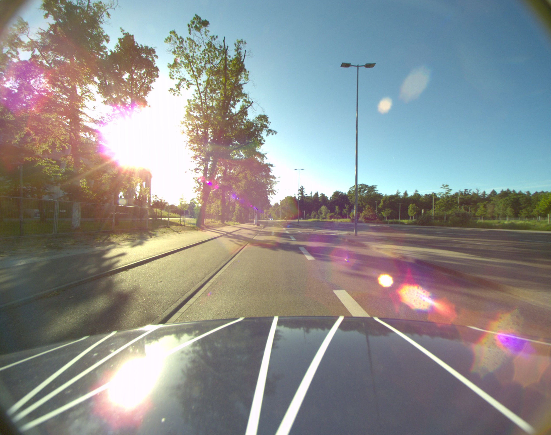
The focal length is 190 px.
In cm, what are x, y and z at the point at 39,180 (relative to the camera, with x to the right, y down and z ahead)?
(-2402, -398, 1958)

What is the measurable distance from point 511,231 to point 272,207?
5320cm

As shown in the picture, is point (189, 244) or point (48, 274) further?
point (189, 244)

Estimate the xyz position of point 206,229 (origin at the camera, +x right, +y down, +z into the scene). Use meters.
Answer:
(-7.76, 1.06, 21.32)

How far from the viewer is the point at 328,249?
9.74 meters

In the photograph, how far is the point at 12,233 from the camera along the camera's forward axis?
1252 cm

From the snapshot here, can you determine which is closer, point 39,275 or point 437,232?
point 39,275

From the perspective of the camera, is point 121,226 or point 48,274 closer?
point 48,274

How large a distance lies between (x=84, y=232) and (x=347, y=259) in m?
17.8

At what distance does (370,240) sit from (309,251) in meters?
4.65

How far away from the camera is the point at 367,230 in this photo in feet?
70.8

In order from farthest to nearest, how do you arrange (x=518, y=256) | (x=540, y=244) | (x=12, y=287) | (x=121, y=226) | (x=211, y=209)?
(x=211, y=209) > (x=121, y=226) > (x=540, y=244) > (x=518, y=256) > (x=12, y=287)

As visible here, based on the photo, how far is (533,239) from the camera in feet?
40.6

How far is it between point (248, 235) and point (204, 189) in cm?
995

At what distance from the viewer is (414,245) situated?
10.4 metres

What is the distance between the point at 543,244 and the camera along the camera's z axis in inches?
394

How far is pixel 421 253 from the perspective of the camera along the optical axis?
299 inches

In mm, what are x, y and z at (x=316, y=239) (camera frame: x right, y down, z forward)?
(2895, 1404, 13915)

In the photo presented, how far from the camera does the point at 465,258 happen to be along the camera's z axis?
674cm

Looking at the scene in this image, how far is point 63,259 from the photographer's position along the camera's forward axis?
6388 mm

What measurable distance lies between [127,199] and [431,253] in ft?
291

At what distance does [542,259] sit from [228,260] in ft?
37.4

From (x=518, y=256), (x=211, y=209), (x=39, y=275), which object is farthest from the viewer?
(x=211, y=209)
